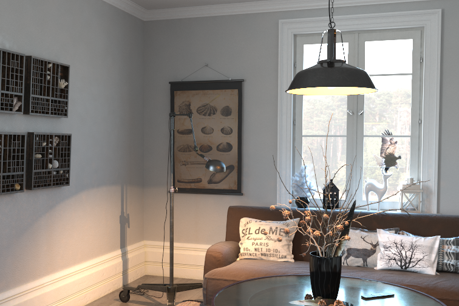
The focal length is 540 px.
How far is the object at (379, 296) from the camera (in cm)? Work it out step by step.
Endpoints: (361, 298), (394, 296)
Real size ≈ 19.7 cm
Size in the image = sqrt((394 - 361)^2 + (298 - 296)^2) = 33 px
Depth = focal length * real size / size in the image = 540 * 19.7 / 33 = 322.4 cm
